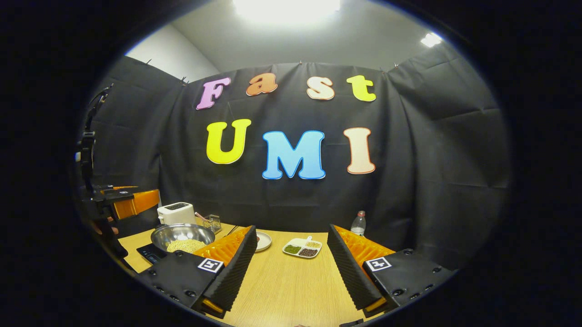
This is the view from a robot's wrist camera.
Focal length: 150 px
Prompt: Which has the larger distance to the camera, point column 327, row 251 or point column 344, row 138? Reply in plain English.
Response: Of the two, point column 327, row 251 and point column 344, row 138, the farther is point column 344, row 138.

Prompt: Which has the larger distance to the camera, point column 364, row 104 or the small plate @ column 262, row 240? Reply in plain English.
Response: Of the two, point column 364, row 104 and the small plate @ column 262, row 240, the farther is point column 364, row 104.

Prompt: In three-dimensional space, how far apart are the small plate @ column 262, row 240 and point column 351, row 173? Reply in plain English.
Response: Going straight from the small plate @ column 262, row 240 to point column 351, row 173 covers 25.1 in.

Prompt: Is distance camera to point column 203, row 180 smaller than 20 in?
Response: no

